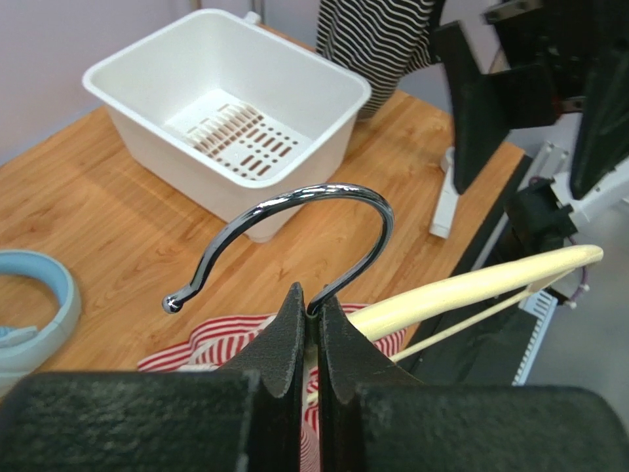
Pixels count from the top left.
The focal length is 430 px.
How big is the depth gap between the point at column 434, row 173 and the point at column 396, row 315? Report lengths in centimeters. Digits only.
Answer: 62.2
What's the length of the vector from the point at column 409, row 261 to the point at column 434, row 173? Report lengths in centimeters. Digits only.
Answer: 20.3
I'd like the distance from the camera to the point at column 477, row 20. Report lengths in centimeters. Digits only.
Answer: 74.9
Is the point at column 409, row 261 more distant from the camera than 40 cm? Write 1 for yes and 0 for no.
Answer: 1
